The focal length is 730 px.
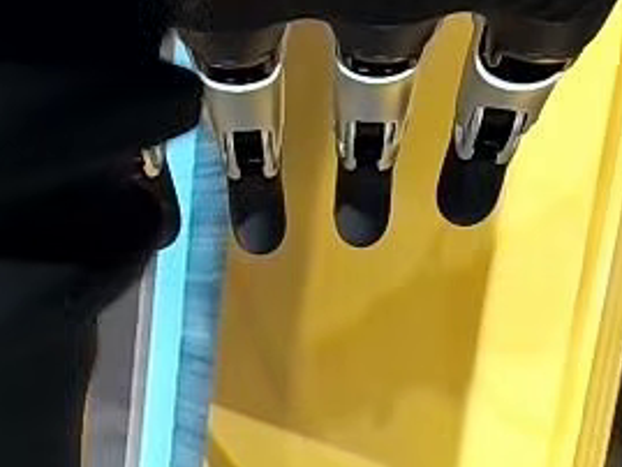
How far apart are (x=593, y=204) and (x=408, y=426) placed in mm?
207

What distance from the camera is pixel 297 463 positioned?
626 millimetres

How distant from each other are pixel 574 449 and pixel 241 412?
0.372 meters

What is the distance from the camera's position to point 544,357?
0.439 meters

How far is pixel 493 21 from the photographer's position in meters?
0.124

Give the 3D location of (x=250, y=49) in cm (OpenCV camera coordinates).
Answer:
(-1.0, -3.2, 13.6)

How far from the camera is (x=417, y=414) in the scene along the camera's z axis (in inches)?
20.52

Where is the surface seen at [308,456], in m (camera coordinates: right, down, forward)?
(-0.002, 0.194, 0.615)

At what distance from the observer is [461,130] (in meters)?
0.165

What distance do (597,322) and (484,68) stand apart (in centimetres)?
31.7

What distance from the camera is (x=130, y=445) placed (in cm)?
116.2

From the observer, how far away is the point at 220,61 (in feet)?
0.460

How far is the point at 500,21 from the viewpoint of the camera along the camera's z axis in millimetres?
121

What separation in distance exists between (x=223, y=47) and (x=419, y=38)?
0.129 ft

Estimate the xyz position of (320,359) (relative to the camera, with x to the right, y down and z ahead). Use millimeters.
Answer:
(8, 108, 619)

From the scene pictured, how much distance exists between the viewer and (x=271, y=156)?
17.5 centimetres
